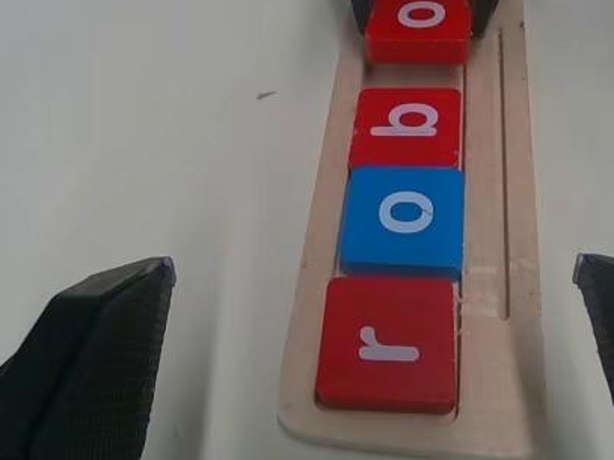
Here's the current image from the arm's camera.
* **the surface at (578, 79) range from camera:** 16.9 cm
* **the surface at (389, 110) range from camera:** 16.3 cm
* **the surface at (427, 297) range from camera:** 12.7 cm
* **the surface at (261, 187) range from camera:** 16.7 cm
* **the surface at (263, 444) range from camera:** 12.6 cm
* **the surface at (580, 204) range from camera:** 14.6 cm
